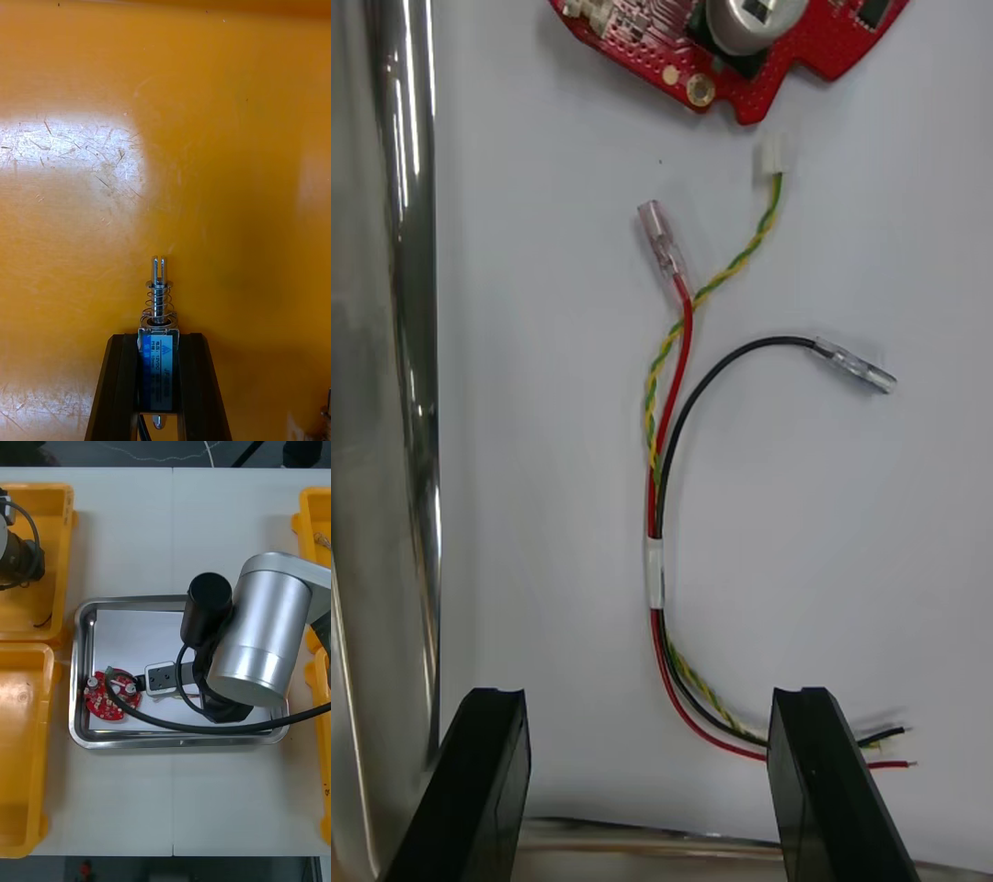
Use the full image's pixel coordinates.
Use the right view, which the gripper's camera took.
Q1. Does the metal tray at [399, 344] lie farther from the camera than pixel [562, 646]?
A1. nope

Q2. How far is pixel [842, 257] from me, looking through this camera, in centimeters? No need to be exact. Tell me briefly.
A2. Along the camera's viewing axis, pixel [842, 257] is 13 cm out.

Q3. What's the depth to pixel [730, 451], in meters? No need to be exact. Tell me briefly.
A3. The distance between the lens and pixel [730, 451] is 0.15 m.

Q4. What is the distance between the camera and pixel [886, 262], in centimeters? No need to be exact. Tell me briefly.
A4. Pixel [886, 262] appears at a camera distance of 13 cm.

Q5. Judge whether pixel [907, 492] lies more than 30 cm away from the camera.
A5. nope

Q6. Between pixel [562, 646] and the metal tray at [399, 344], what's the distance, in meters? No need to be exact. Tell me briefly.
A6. Between pixel [562, 646] and the metal tray at [399, 344], the distance is 0.10 m.

